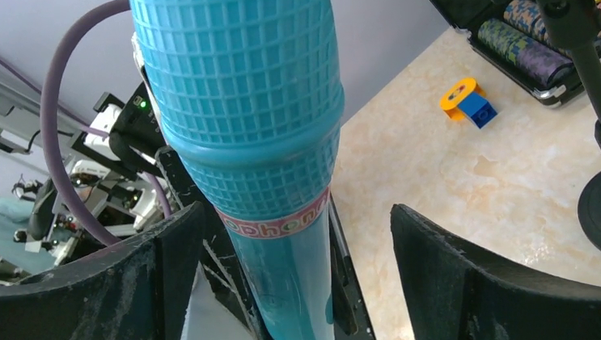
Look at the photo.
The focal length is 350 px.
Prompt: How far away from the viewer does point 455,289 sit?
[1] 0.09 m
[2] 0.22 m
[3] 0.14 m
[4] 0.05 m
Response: [1] 0.09 m

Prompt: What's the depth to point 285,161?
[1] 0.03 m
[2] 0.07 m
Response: [2] 0.07 m

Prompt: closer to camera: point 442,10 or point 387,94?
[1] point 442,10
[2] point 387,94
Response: [1] point 442,10

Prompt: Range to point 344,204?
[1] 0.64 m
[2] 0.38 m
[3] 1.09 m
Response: [1] 0.64 m

